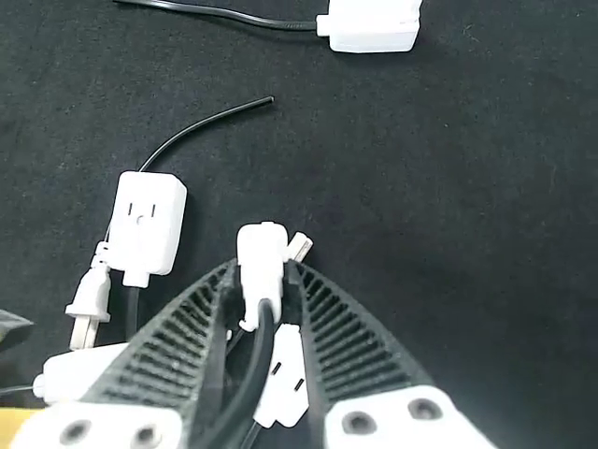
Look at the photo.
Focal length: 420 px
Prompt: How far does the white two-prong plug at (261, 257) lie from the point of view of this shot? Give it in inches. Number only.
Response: 5.1

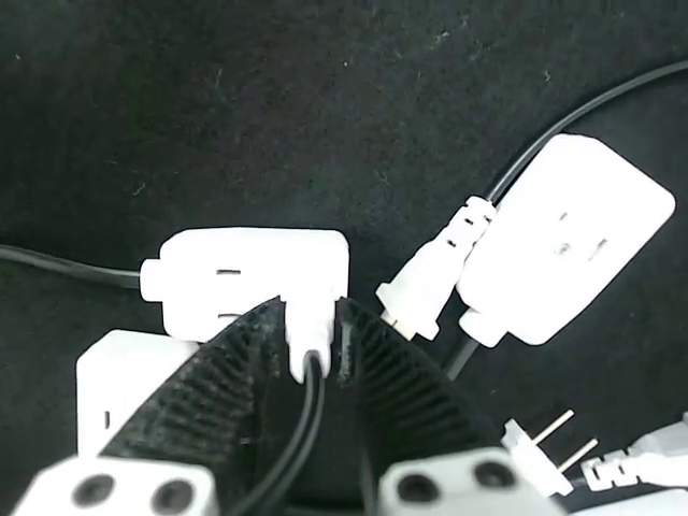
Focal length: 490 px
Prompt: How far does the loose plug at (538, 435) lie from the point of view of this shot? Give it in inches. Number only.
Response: 5.8

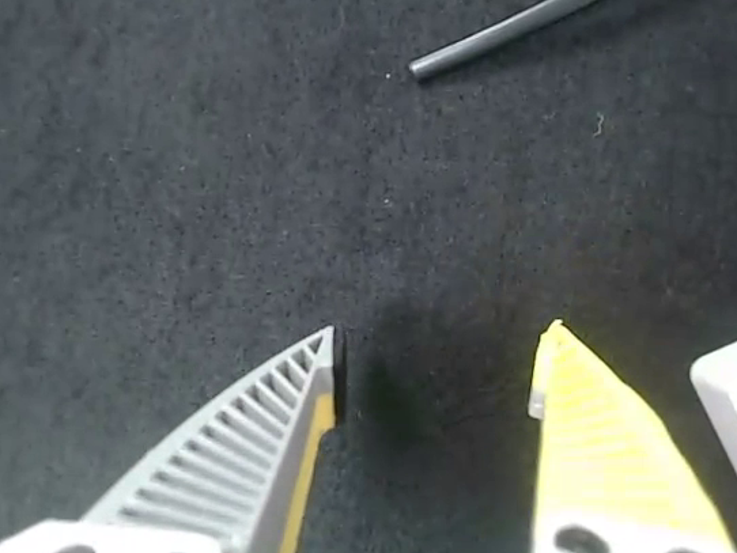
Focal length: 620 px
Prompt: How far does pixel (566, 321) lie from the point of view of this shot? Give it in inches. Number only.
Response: 5.0

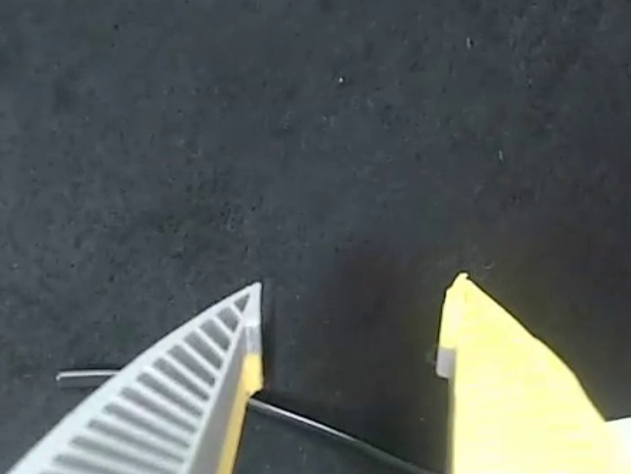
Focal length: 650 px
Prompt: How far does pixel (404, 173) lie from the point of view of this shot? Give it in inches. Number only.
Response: 6.5

